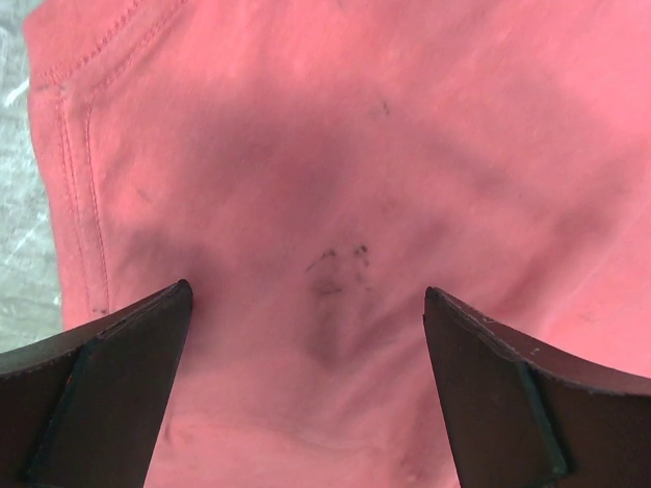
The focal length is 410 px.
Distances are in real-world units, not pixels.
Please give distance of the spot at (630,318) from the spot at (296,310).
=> 6.8 inches
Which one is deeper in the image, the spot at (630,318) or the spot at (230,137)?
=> the spot at (630,318)
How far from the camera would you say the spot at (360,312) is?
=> 6.9 inches
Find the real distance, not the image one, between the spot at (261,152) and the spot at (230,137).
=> 0.5 inches
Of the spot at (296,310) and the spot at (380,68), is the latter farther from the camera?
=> no
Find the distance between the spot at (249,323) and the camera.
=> 6.5 inches
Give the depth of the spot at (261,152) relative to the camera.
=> 5.8 inches
